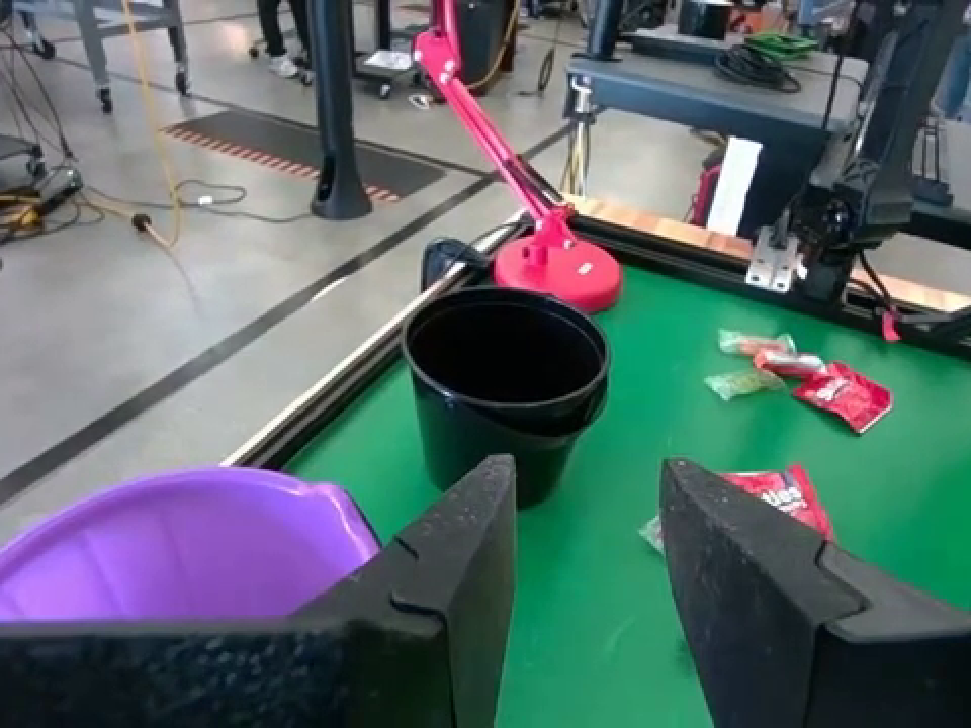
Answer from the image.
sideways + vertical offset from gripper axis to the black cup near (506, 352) You'd move 0.032 meters left and 0.114 meters down.
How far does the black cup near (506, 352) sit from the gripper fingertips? 0.432 meters, roughly.
